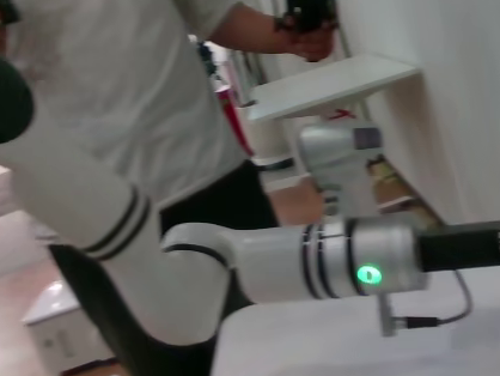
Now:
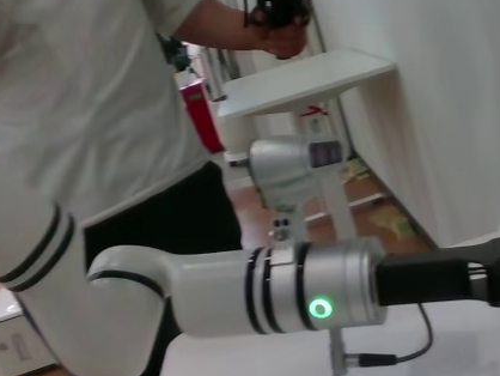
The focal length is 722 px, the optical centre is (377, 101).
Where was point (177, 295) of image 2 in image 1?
[241, 265]
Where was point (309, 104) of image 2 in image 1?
[336, 108]
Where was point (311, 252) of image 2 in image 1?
[358, 225]
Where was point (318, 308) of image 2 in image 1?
[367, 274]
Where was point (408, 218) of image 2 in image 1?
[436, 218]
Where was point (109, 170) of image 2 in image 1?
[155, 168]
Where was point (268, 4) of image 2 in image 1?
[297, 9]
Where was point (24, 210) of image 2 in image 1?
[107, 189]
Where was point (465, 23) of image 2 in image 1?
[489, 23]
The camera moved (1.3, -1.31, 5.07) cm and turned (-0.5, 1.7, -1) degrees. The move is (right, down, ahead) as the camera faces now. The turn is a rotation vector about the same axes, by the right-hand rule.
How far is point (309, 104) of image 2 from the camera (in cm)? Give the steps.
In image 1: (336, 108)
Lens distortion: small
Corrected for the turn = (336, 108) rotated by (0.5, -1.7, 1) degrees = (314, 101)
Disparity in x = 314 − 309 = 5 px, too small to triangulate
Estimated depth ≈ 210.4 cm
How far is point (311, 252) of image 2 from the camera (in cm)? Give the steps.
In image 1: (358, 225)
Lens distortion: small
Corrected for the turn = (358, 225) rotated by (0.5, -1.7, 1) degrees = (334, 218)
Disparity in y = 218 − 252 = -34 px
Pixels from centre = 218 − 101 = 117 px
Depth = (focal length × move down − pixels from centre × move ahead) ÷ disparity = (722 × (-1.31) − 117 × 5.07) ÷ (-34) = (-945.82 − 593.19) ÷ (-34) = -1539.01 ÷ (-34) = 45.3 cm
